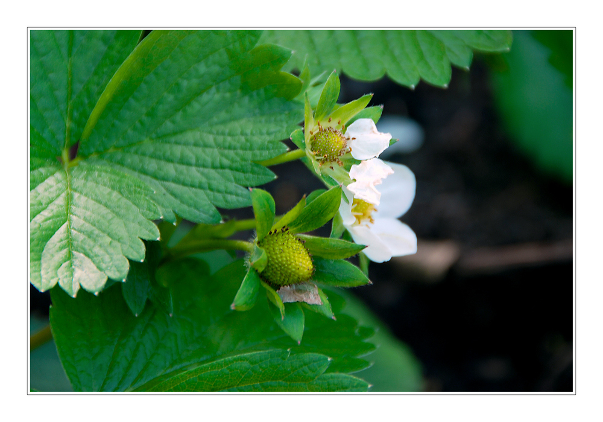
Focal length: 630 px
How far is the blurred green leaf at pixel 187,333 from me, looking through this camera? 14.7 cm.
Judging by the image, how wide do you think the white strawberry flower at pixel 383,217 is? 2.3 cm.
The green sepal at pixel 330,247 width? 0.4 cm.
What's the grasp width for the green unripe strawberry at pixel 286,259? 1.0 cm.
Give me the range from the camera to the green unripe strawberry at pixel 286,259. 12.5 cm.
What would the green sepal at pixel 330,247 measure tip to tip? 1.4 cm.
What's the length of the vector from the green sepal at pixel 330,247 to the green unripe strawberry at pixel 286,259? 1.0 cm.
